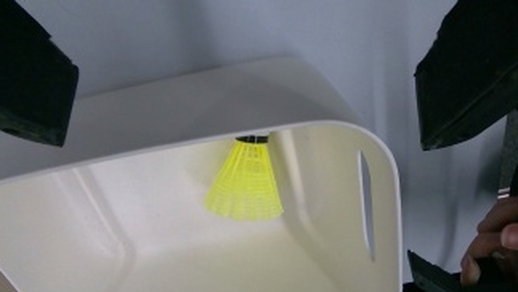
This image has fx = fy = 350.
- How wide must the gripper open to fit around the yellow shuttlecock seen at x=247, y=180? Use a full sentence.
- For the yellow shuttlecock seen at x=247, y=180, the width is 0.052 m.
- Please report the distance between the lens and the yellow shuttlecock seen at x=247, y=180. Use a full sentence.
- The range from the camera to the yellow shuttlecock seen at x=247, y=180 is 0.273 m.
